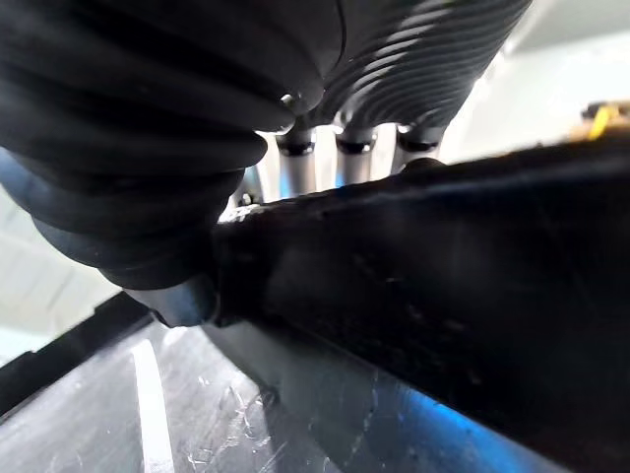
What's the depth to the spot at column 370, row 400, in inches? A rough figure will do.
3
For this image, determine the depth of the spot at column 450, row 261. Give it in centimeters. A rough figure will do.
5
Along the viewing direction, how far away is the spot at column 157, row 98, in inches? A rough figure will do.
2
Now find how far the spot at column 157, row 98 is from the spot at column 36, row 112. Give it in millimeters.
16
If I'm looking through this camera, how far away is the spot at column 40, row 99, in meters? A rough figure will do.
0.04
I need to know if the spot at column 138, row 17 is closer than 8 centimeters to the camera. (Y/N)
Y
